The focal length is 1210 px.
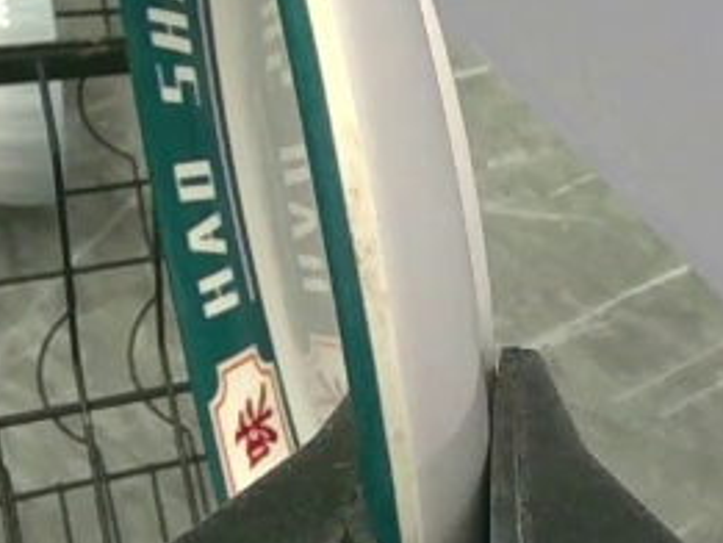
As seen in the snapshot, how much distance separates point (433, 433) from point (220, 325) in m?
0.16

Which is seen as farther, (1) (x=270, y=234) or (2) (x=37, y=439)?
(2) (x=37, y=439)

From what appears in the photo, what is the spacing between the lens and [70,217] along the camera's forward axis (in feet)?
1.83

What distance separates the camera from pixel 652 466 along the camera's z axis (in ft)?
1.88

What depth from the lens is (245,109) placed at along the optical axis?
241 millimetres

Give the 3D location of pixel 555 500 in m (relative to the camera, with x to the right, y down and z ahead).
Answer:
(0.015, 0.018, 0.094)

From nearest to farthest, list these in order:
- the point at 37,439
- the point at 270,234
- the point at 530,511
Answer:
the point at 530,511 → the point at 270,234 → the point at 37,439

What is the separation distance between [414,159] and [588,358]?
49.9cm

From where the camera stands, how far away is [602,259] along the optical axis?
0.61 meters

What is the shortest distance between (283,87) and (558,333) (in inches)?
15.26

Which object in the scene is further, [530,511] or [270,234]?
[270,234]

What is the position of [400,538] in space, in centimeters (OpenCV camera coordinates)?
(0.3, 2.1, 9.7)

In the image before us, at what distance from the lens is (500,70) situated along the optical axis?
0.64 meters

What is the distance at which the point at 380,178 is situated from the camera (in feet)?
0.32

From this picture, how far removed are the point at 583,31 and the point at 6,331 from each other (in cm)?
29.9

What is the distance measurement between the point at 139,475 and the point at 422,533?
44.0cm

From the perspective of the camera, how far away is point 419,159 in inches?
4.17

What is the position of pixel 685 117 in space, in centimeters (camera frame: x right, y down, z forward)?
(15.8, -7.4, 56.6)

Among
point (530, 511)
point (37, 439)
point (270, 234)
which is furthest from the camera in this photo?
point (37, 439)

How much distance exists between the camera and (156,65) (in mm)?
254

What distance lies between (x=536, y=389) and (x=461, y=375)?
2.3 centimetres

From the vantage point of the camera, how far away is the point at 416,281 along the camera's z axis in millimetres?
101

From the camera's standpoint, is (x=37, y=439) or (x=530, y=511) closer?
(x=530, y=511)
